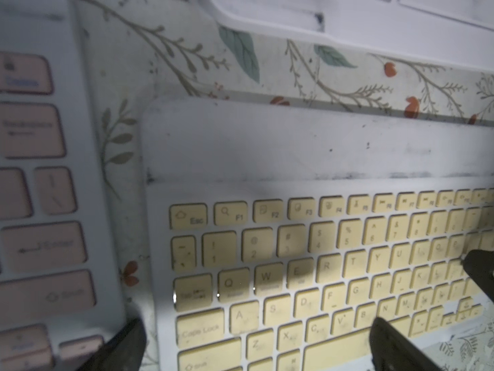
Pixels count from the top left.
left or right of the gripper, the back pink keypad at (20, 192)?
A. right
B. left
B. left
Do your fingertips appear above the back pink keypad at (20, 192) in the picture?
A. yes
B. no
B. no
